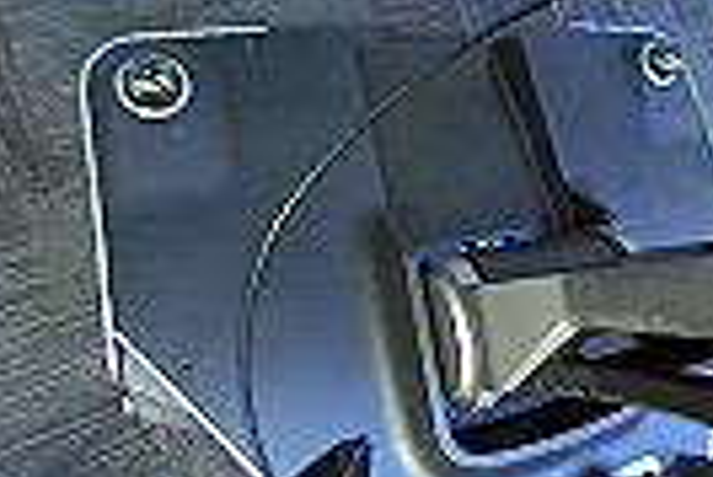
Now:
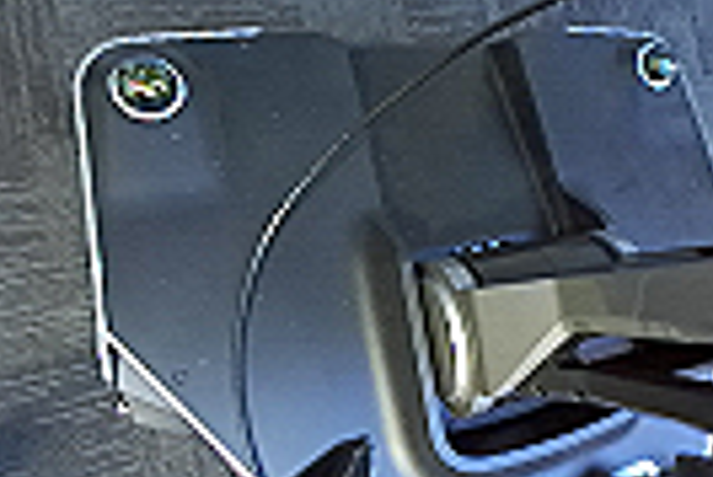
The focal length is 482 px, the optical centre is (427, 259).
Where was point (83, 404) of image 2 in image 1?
[118, 446]
